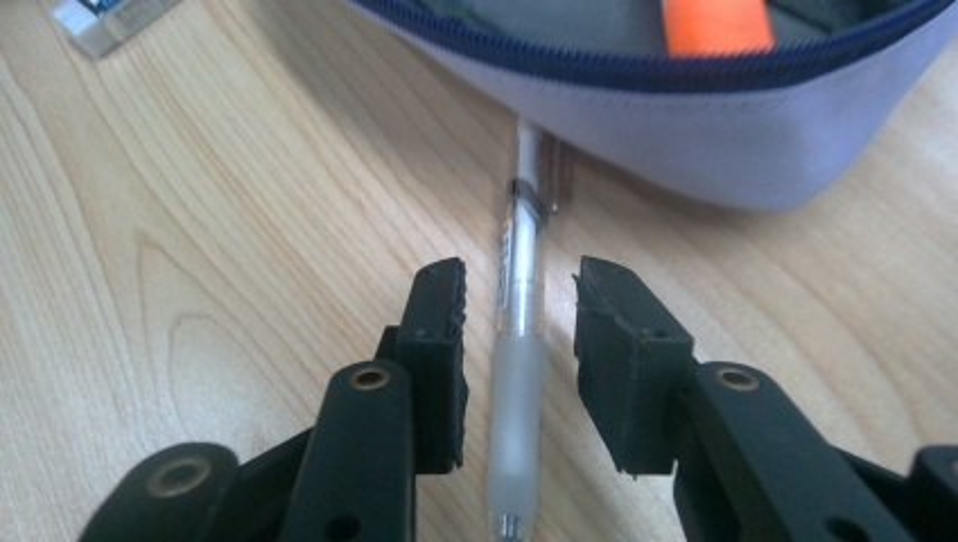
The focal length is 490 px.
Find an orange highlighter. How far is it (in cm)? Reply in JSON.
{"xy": [712, 28], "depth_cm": 12.5}
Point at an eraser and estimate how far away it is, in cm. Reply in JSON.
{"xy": [100, 23], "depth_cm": 16.3}
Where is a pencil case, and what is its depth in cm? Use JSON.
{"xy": [739, 129], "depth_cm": 9.6}
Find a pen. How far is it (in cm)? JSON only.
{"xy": [509, 482], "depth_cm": 10.6}
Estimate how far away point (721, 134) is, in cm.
9.7
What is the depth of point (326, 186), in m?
0.146
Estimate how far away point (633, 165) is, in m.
0.114
